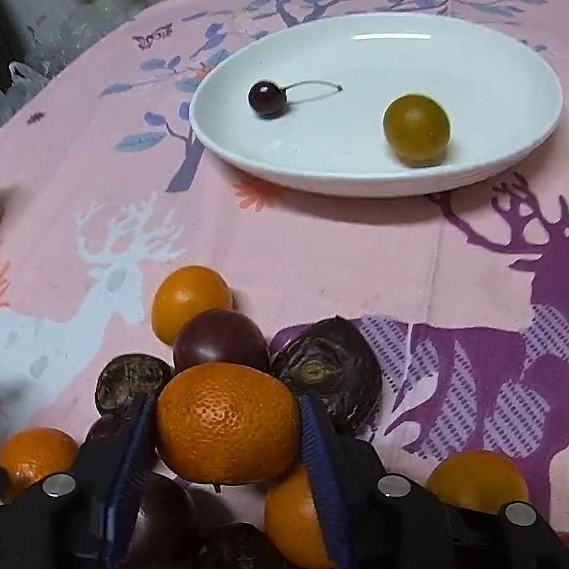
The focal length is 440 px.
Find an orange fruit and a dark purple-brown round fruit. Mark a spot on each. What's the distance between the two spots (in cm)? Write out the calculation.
Orange fruit: pixel (227, 423), depth ≈ 10.6 cm
Dark purple-brown round fruit: pixel (227, 336), depth ≈ 15.7 cm
Difference in the image plane ≈ 1.7 cm
Depth difference = 15.7 - 10.6 = 5.1 cm
Distance = √(difference in the image plane² + depth difference²) = √(1.7² + 5.1²) = 5.4 cm
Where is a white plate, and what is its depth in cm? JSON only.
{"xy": [499, 93], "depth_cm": 23.5}
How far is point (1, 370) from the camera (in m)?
0.227
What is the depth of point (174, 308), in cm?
18.1
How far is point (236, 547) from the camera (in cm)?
11.1
